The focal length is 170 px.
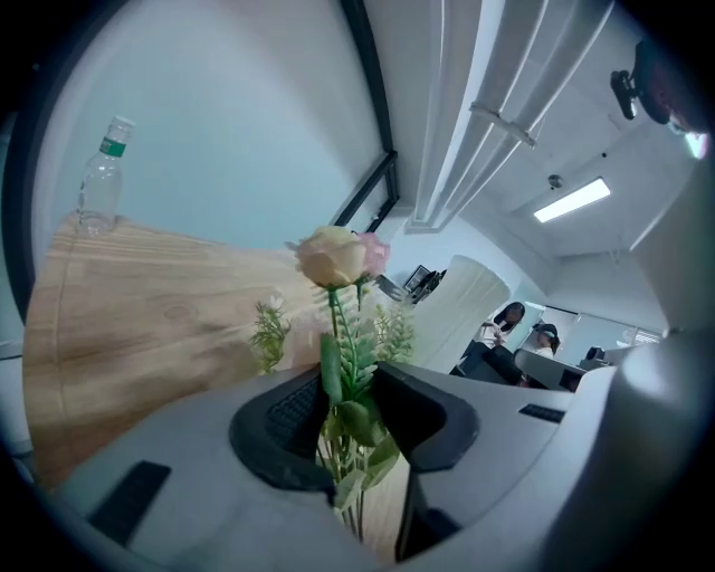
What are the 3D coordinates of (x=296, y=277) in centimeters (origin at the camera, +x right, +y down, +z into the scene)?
(-19.0, -1.5, 51.3)

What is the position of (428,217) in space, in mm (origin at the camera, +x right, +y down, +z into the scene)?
(1319, -1197, 2836)

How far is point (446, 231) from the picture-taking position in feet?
9.918

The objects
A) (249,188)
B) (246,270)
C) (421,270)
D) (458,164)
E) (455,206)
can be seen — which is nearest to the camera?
(246,270)

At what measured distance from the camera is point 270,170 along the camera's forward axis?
67.1 cm

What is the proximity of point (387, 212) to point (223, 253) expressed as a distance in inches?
88.22

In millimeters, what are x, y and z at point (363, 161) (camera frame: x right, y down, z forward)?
(57, -981, 1188)

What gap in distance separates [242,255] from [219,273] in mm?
129

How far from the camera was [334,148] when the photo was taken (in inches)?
34.24

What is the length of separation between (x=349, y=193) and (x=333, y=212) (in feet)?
0.714

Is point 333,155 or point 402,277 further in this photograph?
point 402,277

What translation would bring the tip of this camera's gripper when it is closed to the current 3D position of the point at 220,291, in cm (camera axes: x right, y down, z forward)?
(-25.4, -3.7, 14.5)

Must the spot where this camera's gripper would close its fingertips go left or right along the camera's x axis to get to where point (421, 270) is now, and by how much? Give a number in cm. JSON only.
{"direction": "right", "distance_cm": 107.7}

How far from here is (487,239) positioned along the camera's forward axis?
9.163ft

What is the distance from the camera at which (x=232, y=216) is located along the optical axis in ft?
2.186

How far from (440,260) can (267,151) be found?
10.601 feet

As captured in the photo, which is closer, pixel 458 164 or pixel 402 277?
pixel 458 164

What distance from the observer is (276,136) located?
1.849 feet

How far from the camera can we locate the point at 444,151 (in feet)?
3.796

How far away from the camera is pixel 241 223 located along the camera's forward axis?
0.736 meters

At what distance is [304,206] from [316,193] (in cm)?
12.3

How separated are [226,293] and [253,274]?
11.2 cm

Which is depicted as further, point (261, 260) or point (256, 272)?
point (261, 260)

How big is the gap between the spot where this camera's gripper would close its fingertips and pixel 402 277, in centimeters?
331.2

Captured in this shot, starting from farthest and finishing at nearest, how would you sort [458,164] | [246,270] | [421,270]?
[421,270]
[458,164]
[246,270]

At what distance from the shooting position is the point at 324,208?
123.4 cm
